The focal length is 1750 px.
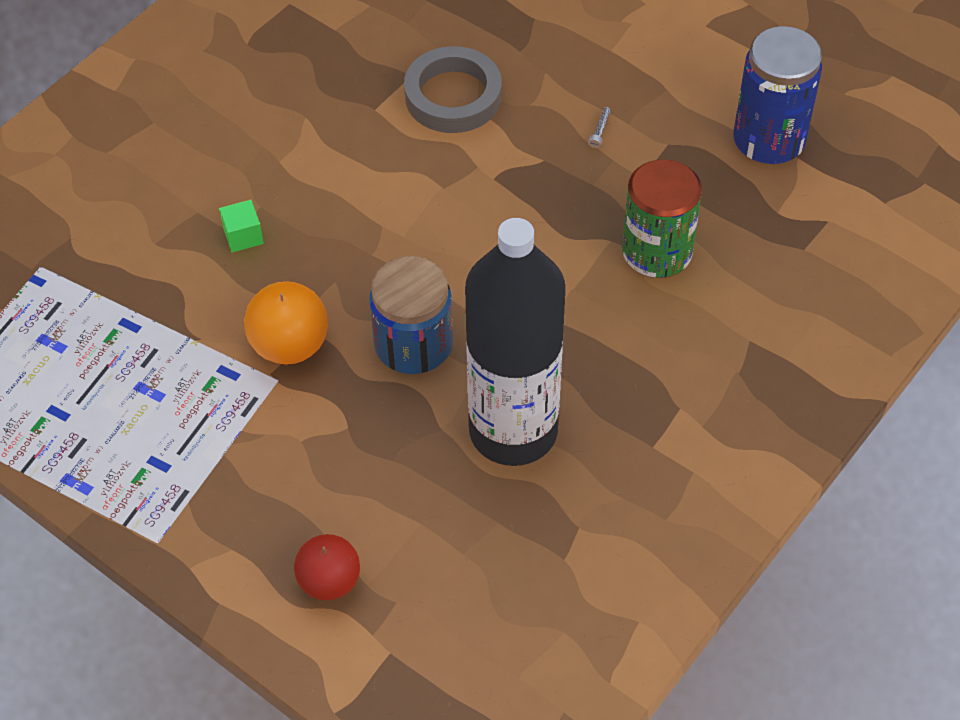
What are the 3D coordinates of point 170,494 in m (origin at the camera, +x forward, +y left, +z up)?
(1.682, 0.298, -0.129)

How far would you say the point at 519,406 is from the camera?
63.29 inches

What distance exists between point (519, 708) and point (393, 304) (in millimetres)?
402

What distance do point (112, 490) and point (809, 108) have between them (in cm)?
82.0

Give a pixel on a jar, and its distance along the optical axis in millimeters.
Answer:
(777,95), 1810 millimeters

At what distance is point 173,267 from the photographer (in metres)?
1.835

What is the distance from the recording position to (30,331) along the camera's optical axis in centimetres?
179.0

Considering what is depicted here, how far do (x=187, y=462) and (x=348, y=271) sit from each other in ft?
0.899

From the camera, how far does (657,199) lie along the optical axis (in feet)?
5.705

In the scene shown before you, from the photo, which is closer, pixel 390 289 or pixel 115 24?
pixel 390 289

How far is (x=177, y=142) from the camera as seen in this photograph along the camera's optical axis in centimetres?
193.1

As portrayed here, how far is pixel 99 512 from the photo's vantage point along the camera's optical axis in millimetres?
1672

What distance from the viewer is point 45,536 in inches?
99.46

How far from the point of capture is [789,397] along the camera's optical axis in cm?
173.8

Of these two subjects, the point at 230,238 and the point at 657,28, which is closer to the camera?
the point at 230,238

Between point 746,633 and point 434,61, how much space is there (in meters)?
0.953

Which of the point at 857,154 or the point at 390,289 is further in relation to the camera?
the point at 857,154

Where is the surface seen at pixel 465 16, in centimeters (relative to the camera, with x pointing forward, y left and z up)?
(203.5, 1.7, 40.0)
